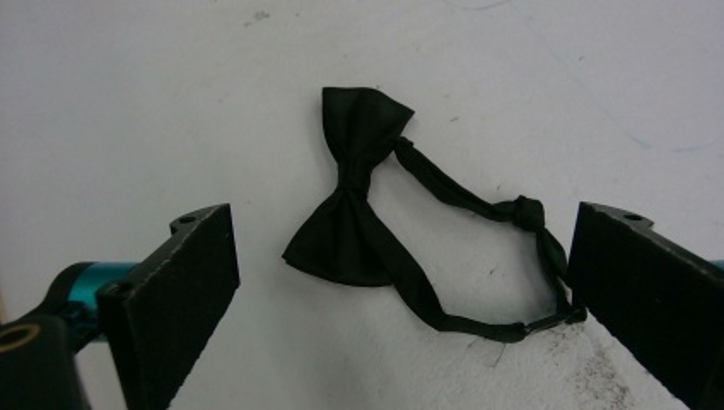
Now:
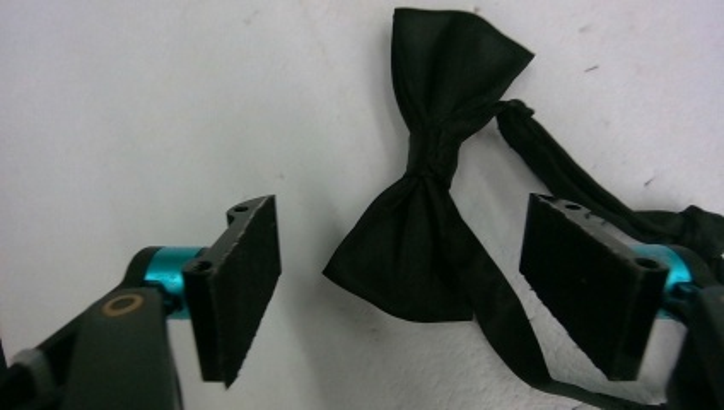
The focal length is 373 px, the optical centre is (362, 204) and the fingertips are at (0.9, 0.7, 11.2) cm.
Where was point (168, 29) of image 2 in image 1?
[161, 107]
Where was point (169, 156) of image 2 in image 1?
[163, 193]
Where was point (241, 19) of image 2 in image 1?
[216, 99]
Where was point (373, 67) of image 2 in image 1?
[310, 125]
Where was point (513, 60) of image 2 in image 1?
[401, 116]
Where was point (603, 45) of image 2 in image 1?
[460, 105]
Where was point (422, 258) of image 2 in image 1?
[351, 242]
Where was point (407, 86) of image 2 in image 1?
[333, 136]
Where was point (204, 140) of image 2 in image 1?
[189, 181]
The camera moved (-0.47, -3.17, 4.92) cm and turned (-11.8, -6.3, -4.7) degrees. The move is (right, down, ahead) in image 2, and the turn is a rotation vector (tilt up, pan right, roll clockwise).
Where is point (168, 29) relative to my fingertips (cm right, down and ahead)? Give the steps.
Same point in image 1: (161, 107)
Lens distortion: small
Without the rotation = (161, 107) rotated by (11.8, 6.3, 4.7) degrees = (209, 11)
Parallax in x = 209 − 168 = 41 px
Pixels from centre = 209 − 362 = -153 px
Depth = (focal length × move right − pixels from centre × move ahead) / parallax = (373 × (-0.47) − (-153) × 4.92) / 41 = (-175.31 − (-752.76)) / 41 = 577.45 / 41 = 14.1 cm
Right of the camera = (x − centre x) × depth / focal length = (168 − 362) × 14.1 / 373 = -7.3 cm
Down from the camera = (y − centre y) × depth / focal length = (29 − 204) × 14.1 / 373 = -6.6 cm
From the fingertips = (right, down, depth) − fingertips = (-7.3, -6.6, 14.1) − (0.9, 0.7, 11.2) = (-8.2, -7.3, 2.9) cm
Is that point where the fingertips would close? no
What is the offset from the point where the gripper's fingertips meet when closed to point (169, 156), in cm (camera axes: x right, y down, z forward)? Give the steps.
Same point in image 1: (163, 193)
Lens distortion: small
Without the rotation = (163, 193) rotated by (11.8, 6.3, 4.7) degrees = (212, 103)
Parallax in y = 103 − 156 = -53 px
Pixels from centre = 103 − 204 = -101 px
Depth = (focal length × move down − pixels from centre × move ahead) / parallax = (373 × (-3.17) − (-101) × 4.92) / (-53) = (-1182.41 − (-496.92)) / (-53) = -685.49 / (-53) = 12.9 cm
Right of the camera = (x − centre x) × depth / focal length = (169 − 362) × 12.9 / 373 = -6.7 cm
Down from the camera = (y − centre y) × depth / focal length = (156 − 204) × 12.9 / 373 = -1.7 cm
From the fingertips = (right, down, depth) − fingertips = (-6.7, -1.7, 12.9) − (0.9, 0.7, 11.2) = (-7.6, -2.4, 1.7) cm
Is that point where the fingertips would close? no
